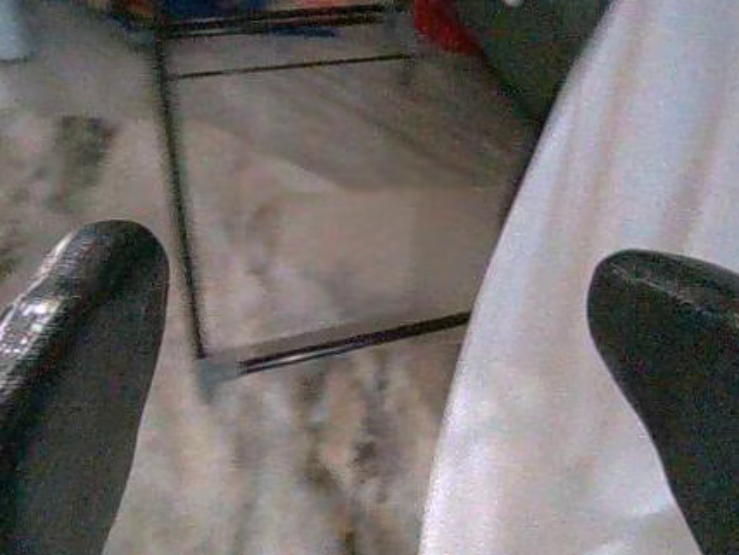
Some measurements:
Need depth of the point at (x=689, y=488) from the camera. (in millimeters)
83 millimeters.
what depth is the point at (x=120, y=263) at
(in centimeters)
8.5 centimeters.
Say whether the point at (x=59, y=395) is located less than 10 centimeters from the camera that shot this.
Yes.
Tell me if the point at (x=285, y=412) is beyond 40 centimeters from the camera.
Yes.
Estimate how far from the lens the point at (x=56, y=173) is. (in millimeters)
1005 millimeters.
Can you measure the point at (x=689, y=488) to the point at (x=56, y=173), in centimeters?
106.3 centimeters.
